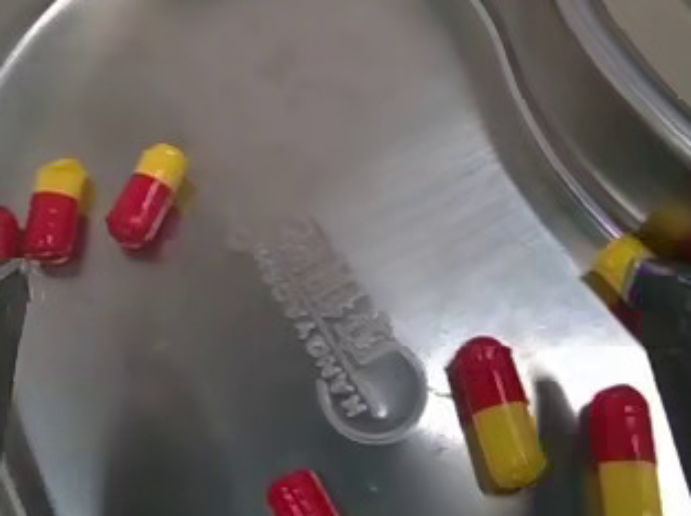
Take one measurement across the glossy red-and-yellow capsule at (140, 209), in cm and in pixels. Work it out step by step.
True size ≈ 1.8 cm
Edge pixels: (122, 244), (176, 147)
Size in pixels = √((176 − 122)² + (244 − 147)²) = 111 px
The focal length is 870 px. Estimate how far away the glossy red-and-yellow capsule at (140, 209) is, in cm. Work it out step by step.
Distance from the camera = focal length × true size ÷ size in pixels = 870 × 1.8 ÷ 111 = 14.1 cm
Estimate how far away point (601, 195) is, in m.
0.130
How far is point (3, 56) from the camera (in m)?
0.153
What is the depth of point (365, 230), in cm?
13.6
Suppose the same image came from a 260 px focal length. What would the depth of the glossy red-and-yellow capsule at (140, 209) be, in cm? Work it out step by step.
Distance from the camera = focal length × true size ÷ size in pixels = 260 × 1.8 ÷ 111 = 4.2 cm
